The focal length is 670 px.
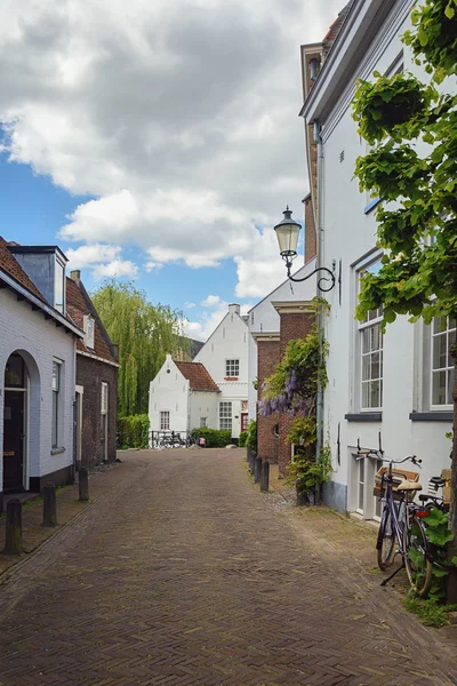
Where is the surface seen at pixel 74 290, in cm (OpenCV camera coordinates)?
(-517, -175, 2250)

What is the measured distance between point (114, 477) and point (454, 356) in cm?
1455

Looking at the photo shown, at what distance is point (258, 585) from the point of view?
6.50m

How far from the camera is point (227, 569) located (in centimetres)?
717

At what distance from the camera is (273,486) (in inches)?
624

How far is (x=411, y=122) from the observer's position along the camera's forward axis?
5.53 m

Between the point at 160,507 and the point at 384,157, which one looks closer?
the point at 384,157

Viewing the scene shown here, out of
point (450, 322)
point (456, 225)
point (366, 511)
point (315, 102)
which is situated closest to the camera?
point (456, 225)

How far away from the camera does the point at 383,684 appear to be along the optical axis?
409 centimetres

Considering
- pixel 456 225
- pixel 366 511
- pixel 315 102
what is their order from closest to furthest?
pixel 456 225 < pixel 366 511 < pixel 315 102

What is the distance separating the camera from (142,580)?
672cm

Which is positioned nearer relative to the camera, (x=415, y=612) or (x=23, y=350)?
(x=415, y=612)

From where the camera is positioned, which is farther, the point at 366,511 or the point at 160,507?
the point at 160,507

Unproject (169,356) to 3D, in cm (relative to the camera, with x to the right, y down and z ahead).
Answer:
(-368, 82, 4184)

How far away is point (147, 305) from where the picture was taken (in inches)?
1620

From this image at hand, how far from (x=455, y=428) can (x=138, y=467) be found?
60.1 ft

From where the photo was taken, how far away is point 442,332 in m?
7.49

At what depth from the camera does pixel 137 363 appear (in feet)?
132

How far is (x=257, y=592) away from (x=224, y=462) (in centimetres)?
1846

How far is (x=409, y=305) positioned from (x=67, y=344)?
1263 centimetres

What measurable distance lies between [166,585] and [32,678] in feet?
7.61

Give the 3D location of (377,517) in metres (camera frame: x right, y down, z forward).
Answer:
(2.17, 2.53, 9.72)

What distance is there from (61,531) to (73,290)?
13.7 m
